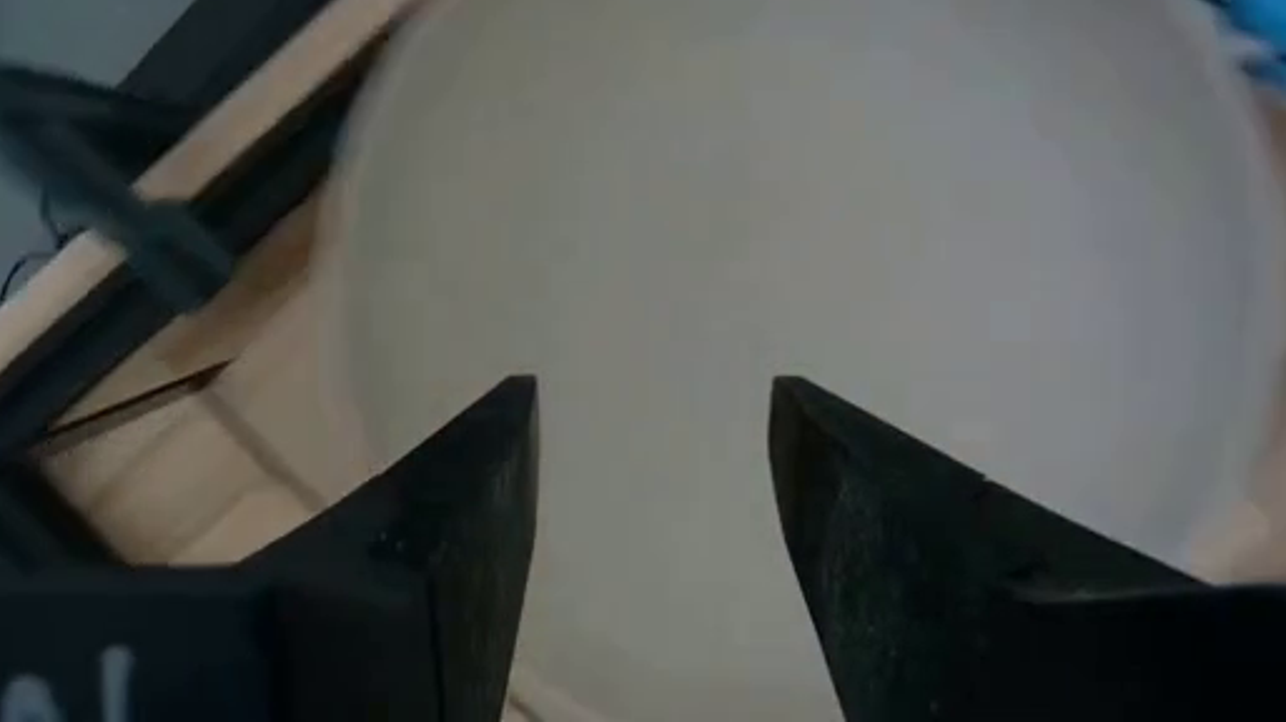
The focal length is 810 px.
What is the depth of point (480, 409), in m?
0.094
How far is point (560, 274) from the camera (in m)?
0.180
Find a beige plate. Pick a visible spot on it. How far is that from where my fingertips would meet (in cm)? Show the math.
Where the fingertips would meet: pixel (670, 421), depth ≈ 11.0 cm
Beige plate: pixel (803, 121), depth ≈ 19.2 cm
Forward = object depth − fingertip depth = 19.2 − 11.0 = 8.2 cm
Right of the fingertips ≈ 3.9 cm
Down from the fingertips ≈ -5.7 cm
Distance = √(forward² + right² + down²) = √(8.2² + 3.9² + (-5.7)²) = 10.7 cm
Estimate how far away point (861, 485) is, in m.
0.079
